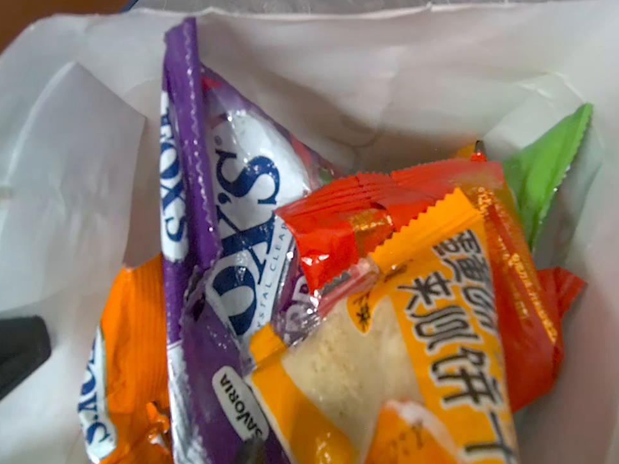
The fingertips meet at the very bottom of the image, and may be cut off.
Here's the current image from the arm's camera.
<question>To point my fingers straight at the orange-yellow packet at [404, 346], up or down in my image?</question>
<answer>up</answer>
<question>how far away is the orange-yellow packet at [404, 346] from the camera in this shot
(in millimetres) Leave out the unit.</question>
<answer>94</answer>
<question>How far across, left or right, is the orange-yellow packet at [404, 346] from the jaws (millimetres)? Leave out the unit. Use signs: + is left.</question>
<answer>-14</answer>
